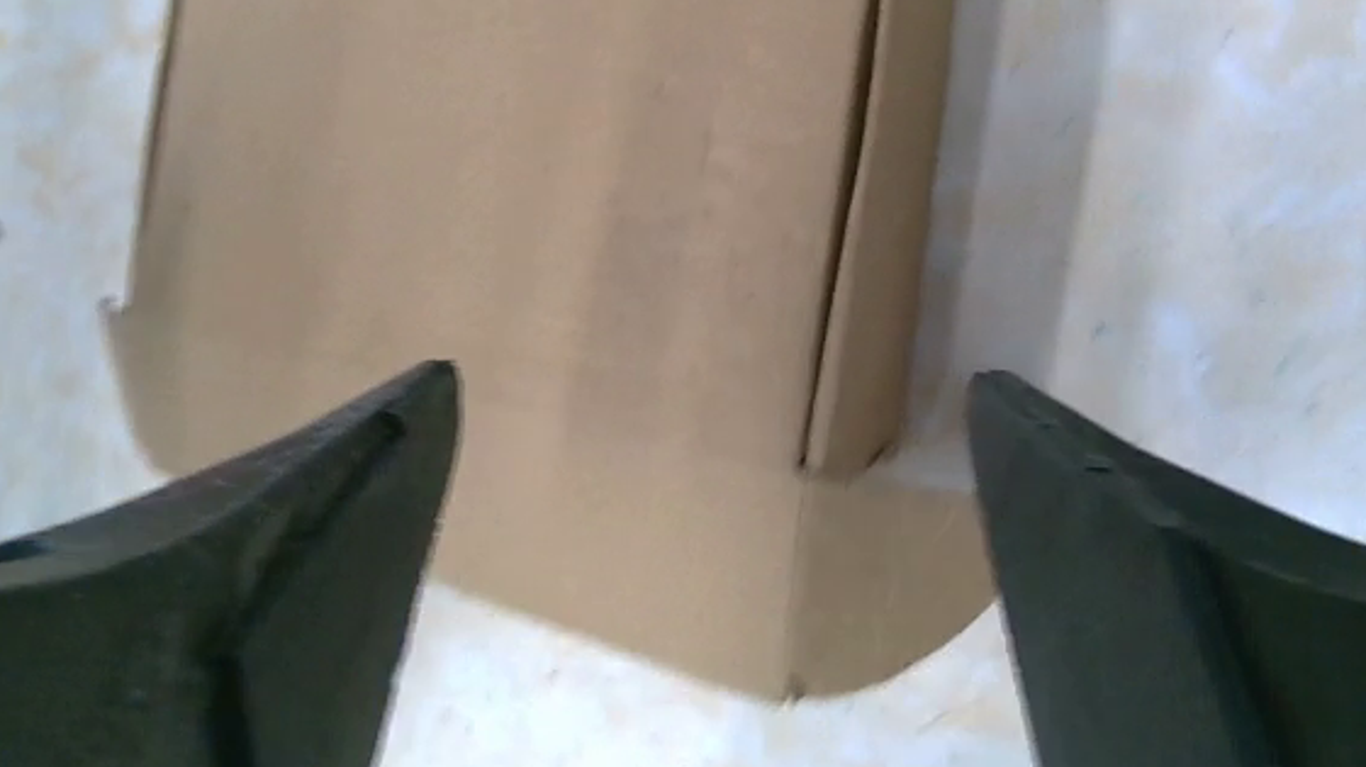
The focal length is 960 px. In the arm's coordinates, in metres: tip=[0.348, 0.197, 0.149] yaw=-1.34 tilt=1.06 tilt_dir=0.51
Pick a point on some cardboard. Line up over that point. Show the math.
Cardboard: pixel (558, 49)
Spot straight below the gripper: (868, 396)
Offset right in the image ≈ -0.080 m
Offset up in the image ≈ 0.092 m
Image right, in the arm's axes = (cos(yaw), sin(yaw)) = (cos(-1.34), sin(-1.34)) = (0.229, -0.973)
Image up, in the arm's axes = (-sin(yaw), cos(yaw)) = (0.973, 0.229)
Move = offset right × image right + offset up × image up = -0.080 × (0.229, -0.973) + 0.092 × (0.973, 0.229) = (0.071, 0.099) m
New position = tip + move = (0.348, 0.197) + (0.071, 0.099) = (0.419, 0.296) m
Length of the move = √(0.071² + 0.099²) = 0.122 m
Lined up to begin with (within 0.02 m)? 0.122 ≥ 0.02, so no
